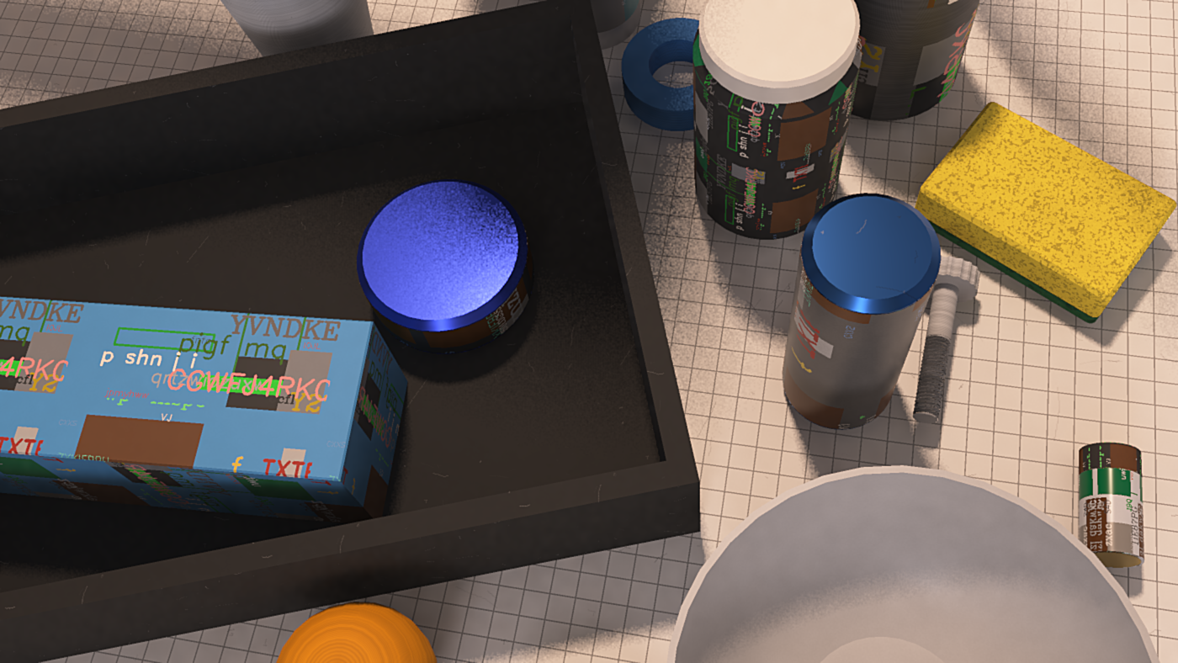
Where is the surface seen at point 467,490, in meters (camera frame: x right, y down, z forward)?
(-0.058, 0.075, 0.571)

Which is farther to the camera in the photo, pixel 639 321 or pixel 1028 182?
pixel 1028 182

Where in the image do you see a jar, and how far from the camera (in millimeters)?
(772, 109), 514 millimeters

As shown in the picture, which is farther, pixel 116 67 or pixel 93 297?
pixel 116 67

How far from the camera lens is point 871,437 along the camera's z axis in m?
0.568

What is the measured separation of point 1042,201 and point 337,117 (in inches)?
14.14

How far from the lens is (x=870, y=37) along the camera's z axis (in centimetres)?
57.9

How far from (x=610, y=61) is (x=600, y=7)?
1.45 inches

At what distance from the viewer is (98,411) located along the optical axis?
52.7 cm

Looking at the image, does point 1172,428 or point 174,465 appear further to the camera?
point 1172,428

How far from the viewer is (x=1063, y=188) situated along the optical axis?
58.3cm

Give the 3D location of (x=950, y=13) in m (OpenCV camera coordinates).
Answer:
(0.169, -0.149, 0.562)

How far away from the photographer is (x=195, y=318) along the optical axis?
1.779 feet

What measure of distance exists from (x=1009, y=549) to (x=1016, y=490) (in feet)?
0.198

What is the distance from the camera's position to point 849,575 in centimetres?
52.5

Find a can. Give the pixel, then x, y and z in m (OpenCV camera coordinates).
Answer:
(856, 307), at (0.101, -0.009, 0.453)

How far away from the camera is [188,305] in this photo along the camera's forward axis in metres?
0.627

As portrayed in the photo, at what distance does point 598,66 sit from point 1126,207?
10.30 inches

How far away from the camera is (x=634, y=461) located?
570 mm
